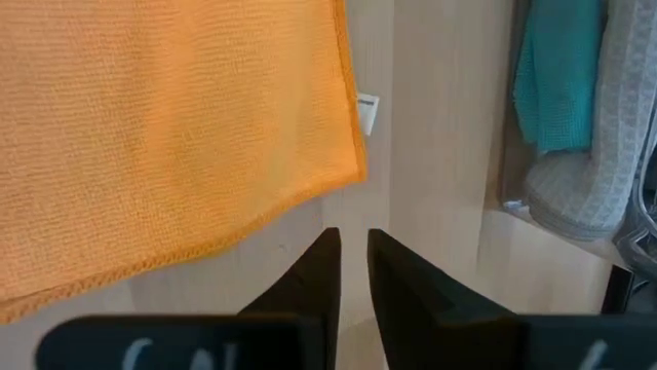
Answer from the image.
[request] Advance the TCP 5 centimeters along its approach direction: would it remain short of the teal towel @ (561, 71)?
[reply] Yes.
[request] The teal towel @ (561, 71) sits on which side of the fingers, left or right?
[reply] Right.
